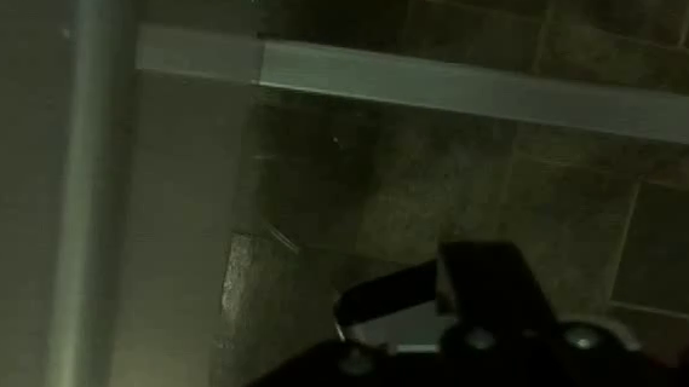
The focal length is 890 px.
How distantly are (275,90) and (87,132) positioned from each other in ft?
0.203

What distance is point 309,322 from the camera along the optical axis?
30.2 centimetres

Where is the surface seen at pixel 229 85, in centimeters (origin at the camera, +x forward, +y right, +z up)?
(27.6, -3.6, 3.4)

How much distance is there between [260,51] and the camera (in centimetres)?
27.2

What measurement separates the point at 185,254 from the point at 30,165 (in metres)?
0.057

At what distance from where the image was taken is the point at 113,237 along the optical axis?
295mm

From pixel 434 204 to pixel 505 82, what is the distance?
4.6cm

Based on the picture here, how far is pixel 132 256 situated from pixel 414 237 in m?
0.095

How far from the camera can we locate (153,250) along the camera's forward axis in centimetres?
29.6

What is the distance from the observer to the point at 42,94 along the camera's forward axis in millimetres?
276

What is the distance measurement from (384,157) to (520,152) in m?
0.043

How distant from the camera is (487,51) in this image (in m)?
0.276

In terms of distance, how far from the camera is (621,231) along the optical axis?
0.292 meters

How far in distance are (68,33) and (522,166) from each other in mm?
148

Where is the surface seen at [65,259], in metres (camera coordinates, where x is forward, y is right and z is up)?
(0.293, -0.092, -0.022)

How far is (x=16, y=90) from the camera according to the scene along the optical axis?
274 mm

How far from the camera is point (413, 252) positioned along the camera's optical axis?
29.4 cm

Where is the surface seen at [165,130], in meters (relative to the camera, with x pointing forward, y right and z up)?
(0.283, -0.057, 0.020)
